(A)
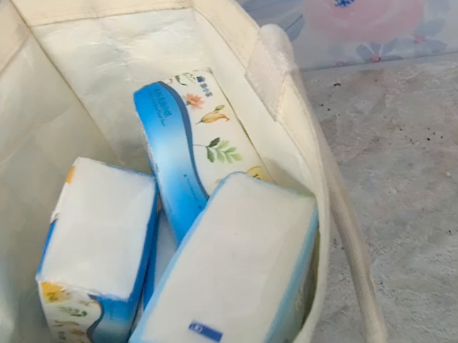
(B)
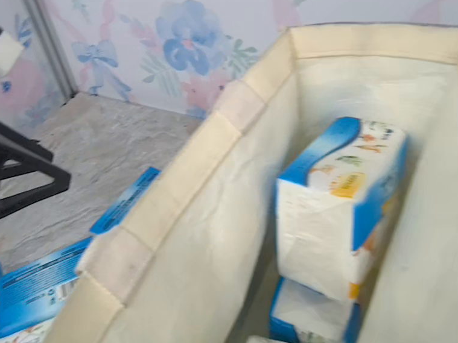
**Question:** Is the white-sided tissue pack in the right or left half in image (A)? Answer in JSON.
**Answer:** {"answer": "left"}

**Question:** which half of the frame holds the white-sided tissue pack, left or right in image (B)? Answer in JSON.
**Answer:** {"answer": "right"}

